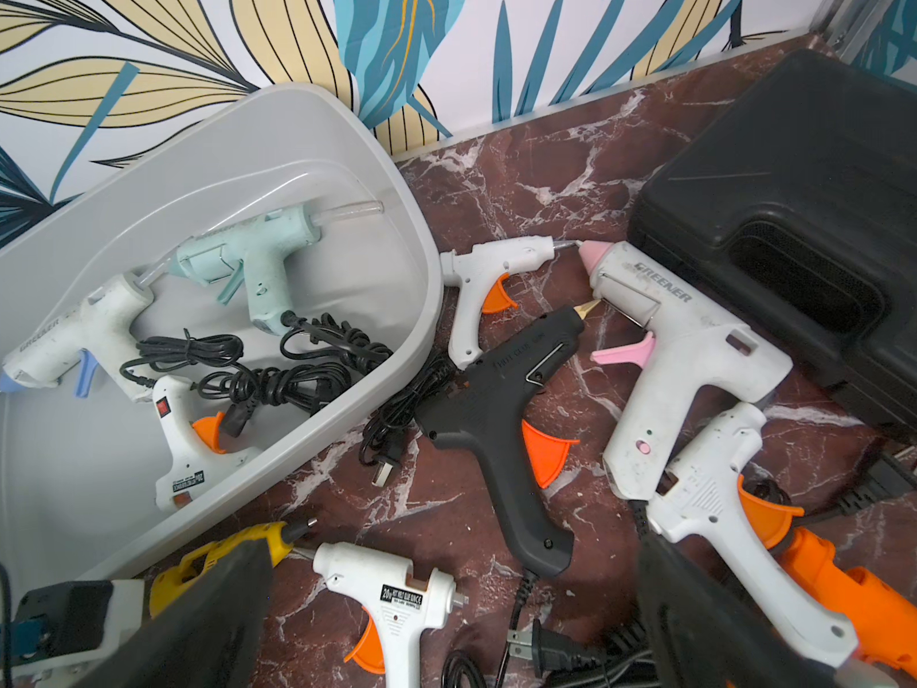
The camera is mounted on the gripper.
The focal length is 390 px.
The end effector points straight at the orange gun at (x=901, y=638) after shifting 245 mm to the right and 143 mm down.
The Euclidean distance from the gripper fingertips to the white hot melt glue gun at (x=698, y=507) is 221 mm.
